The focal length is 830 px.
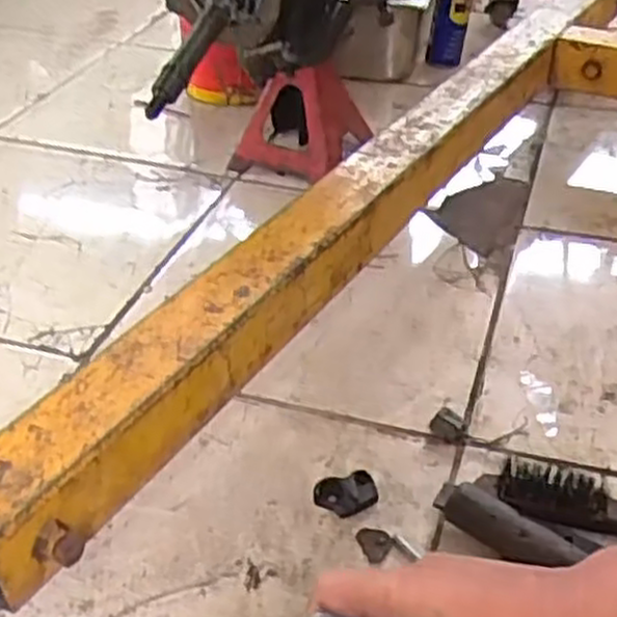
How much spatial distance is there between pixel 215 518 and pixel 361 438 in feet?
0.53

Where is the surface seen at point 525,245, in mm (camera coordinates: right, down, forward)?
(280, -82, 1055)

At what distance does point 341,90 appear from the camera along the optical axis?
1.10 metres

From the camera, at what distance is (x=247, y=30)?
0.91m

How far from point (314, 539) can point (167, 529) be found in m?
0.12

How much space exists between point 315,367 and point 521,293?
0.27 m

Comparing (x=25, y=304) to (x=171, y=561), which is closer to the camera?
(x=171, y=561)

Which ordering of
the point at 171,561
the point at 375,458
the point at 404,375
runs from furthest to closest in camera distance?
the point at 404,375, the point at 375,458, the point at 171,561

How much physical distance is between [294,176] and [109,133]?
30.7 centimetres

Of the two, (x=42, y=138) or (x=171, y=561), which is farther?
(x=42, y=138)

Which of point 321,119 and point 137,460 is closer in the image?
point 137,460

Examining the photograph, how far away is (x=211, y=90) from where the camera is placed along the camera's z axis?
4.391 feet

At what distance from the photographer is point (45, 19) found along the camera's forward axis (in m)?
1.59

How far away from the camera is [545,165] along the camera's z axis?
1.26 meters

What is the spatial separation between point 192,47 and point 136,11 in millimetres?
826

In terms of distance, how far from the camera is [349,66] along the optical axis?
1397mm

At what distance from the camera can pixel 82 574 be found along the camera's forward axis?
693 mm

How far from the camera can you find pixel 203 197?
3.754 feet

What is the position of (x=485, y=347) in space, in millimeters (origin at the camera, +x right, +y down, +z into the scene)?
(196, 43, 904)

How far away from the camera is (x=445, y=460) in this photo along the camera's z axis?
0.78 meters

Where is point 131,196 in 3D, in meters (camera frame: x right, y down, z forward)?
(-0.238, -0.151, 1.155)

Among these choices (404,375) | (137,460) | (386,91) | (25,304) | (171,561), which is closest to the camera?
(137,460)

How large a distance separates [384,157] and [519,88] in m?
0.30
